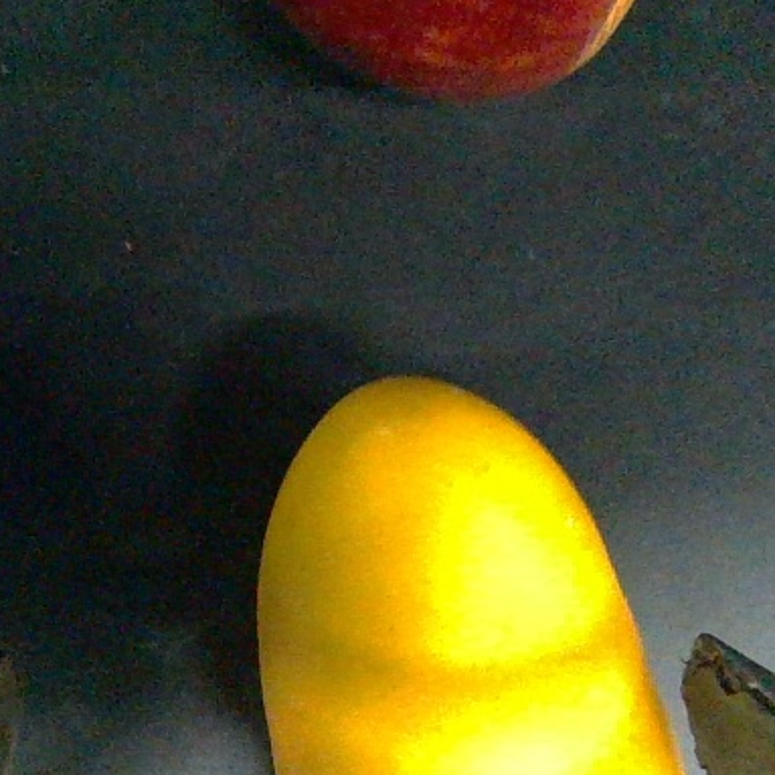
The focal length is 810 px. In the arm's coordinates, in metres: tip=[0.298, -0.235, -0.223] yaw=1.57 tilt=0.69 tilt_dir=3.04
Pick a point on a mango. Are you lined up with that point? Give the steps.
Mango: pixel (472, 689)
Where the gripper would land if lowered straight down: (329, 654)
Offset right in the picture ≈ 0.016 m
Offset up in the picture ≈ -0.004 m
Picture right, in the arm's axes = (cos(yaw), sin(yaw)) = (cos(1.57), sin(1.57)) = (0.001, 1.000)
Picture up, in the arm's axes = (-sin(yaw), cos(yaw)) = (-1.000, 0.001)
Move = offset right × picture right + offset up × picture up = 0.016 × (0.001, 1.000) + (-0.004) × (-1.000, 0.001) = (0.004, 0.016) m
New position = tip + move = (0.298, -0.235) + (0.004, 0.016) = (0.302, -0.219) m
Distance to move = √(0.004² + 0.016²) = 0.016 m
Lined up (within 0.02 m)? 0.016 < 0.02, so yes
